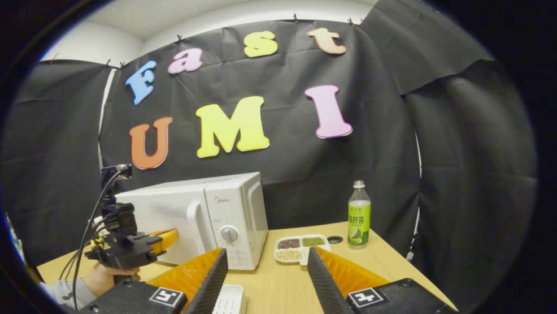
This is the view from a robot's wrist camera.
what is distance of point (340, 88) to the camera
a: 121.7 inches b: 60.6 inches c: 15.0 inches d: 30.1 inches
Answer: d
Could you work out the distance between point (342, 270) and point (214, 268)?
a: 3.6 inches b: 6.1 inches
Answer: a
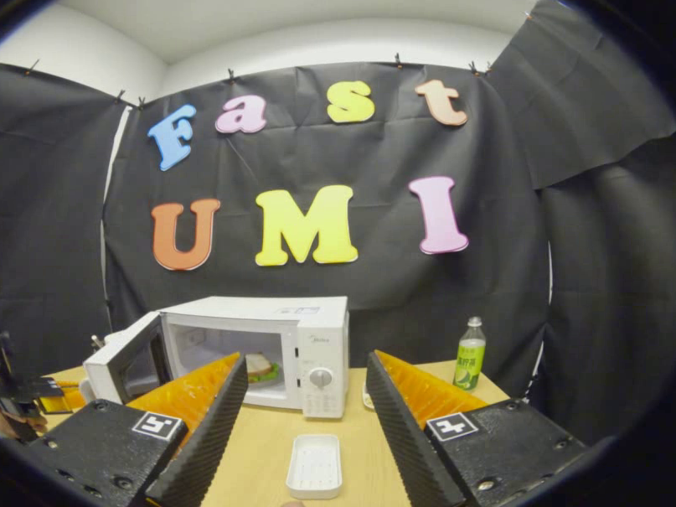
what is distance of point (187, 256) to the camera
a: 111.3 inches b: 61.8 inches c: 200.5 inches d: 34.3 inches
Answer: d
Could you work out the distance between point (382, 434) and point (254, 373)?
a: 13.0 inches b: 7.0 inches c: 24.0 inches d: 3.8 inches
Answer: a
